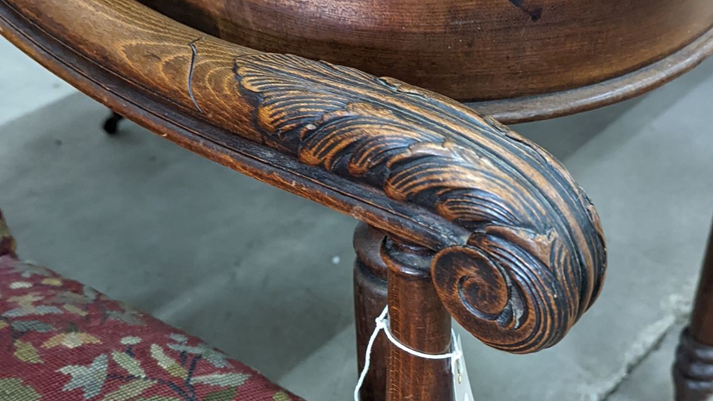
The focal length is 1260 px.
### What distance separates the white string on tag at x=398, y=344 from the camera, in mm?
Around 652 mm.

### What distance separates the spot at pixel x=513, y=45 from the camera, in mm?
Around 691 mm.

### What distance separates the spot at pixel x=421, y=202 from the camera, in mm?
Around 581 mm.

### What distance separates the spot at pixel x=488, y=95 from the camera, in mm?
Around 708 mm.

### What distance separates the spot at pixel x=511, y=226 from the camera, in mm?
Around 556 mm.

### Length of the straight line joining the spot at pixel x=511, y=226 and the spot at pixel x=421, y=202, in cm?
Around 4.7 cm.

